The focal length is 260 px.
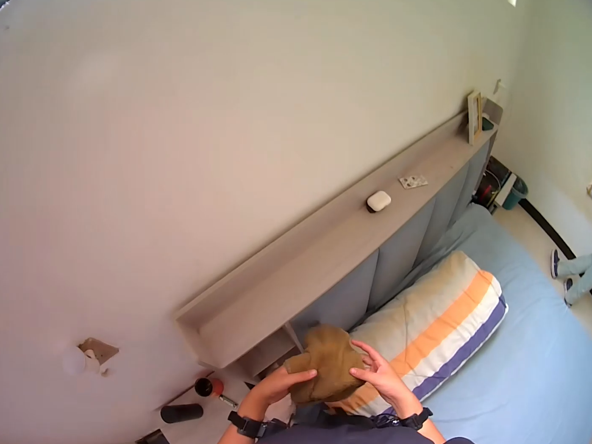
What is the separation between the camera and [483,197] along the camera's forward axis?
49.59 inches

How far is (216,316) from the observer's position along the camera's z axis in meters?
0.53

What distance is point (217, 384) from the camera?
31.61 inches

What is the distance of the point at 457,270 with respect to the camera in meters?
0.84

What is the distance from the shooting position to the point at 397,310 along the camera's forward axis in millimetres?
832

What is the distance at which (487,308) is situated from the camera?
73.2 centimetres

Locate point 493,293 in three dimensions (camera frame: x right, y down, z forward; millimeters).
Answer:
(758, 250, 757)

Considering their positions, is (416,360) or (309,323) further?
(416,360)

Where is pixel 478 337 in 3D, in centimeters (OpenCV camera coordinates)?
(68.0, 40.3, 71.8)

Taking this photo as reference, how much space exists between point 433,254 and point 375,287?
0.43 metres

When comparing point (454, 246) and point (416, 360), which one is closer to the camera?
point (416, 360)

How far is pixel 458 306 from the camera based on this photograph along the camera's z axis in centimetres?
75.6

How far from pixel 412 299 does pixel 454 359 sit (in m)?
0.29

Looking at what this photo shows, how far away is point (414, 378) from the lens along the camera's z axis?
681 mm

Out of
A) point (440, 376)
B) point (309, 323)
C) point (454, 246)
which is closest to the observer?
point (309, 323)

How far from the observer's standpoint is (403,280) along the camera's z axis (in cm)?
96.4

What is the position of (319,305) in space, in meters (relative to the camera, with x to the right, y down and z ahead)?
(0.055, 0.192, 0.584)

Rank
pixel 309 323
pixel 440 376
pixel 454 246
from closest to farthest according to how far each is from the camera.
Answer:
pixel 309 323, pixel 440 376, pixel 454 246

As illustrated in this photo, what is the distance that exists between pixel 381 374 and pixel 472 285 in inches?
24.86

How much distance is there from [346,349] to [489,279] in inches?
29.04

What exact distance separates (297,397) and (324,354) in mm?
110

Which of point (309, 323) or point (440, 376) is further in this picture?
point (440, 376)

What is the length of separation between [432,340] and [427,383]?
160 mm
